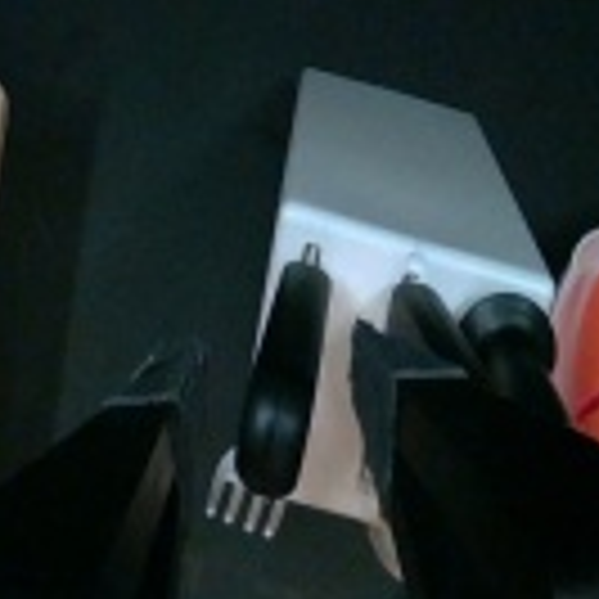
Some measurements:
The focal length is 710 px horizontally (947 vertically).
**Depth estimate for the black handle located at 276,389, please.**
4.8 inches

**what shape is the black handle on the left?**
it's long and narrow with rounded ends.

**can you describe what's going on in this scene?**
two dark gripper fingers reach in from the bottom toward a silvery, angular object with black handles over it. metal prongs stick out near its lower left, and something red with a pale pinkish edge is partly visible on the right. everything sits against a dark background.

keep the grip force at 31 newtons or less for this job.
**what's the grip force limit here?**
31 newtons

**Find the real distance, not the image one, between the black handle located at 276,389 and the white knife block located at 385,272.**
2.3 inches

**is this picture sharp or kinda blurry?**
pretty blurry and low-res

